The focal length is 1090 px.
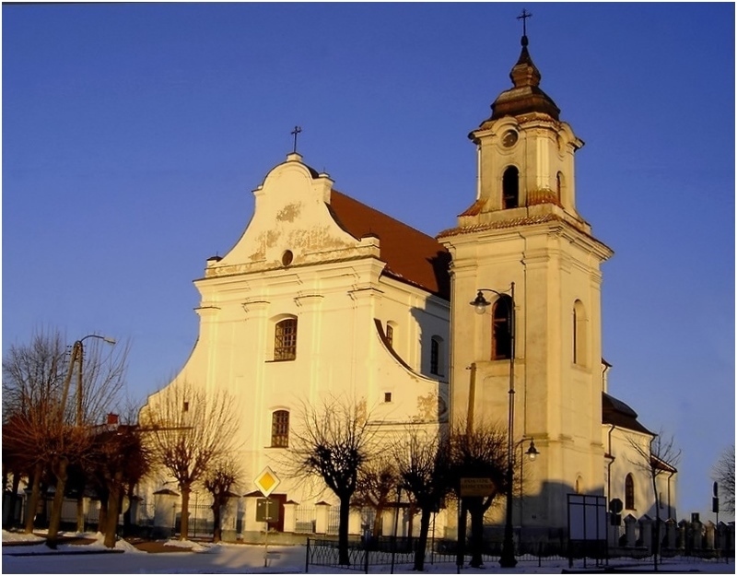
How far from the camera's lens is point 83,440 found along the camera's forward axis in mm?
37594

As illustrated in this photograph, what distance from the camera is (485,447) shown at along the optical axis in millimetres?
35469

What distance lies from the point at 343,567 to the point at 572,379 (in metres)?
14.7

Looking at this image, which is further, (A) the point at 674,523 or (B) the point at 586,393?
(A) the point at 674,523

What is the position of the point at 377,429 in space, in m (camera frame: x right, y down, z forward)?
(0.35, 5.72, 43.97)

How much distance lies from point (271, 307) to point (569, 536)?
837 inches

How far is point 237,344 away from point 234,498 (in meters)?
6.83

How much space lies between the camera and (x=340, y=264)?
152ft

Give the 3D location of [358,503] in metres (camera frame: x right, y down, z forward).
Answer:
(-0.35, 7.87, 39.81)

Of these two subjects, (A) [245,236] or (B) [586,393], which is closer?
(B) [586,393]

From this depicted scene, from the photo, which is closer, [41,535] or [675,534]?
[41,535]

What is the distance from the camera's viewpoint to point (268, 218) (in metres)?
49.0

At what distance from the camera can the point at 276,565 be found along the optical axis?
30078 mm

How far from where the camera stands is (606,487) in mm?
46094

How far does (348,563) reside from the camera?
29.5m

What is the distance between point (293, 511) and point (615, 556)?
13181mm

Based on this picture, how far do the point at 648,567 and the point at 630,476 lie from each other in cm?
1747

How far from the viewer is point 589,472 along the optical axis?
40.7 meters

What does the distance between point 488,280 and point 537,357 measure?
12.2 feet

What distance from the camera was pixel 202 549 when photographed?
37.8 metres

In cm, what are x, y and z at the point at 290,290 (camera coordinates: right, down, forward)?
(-340, 12, 4766)
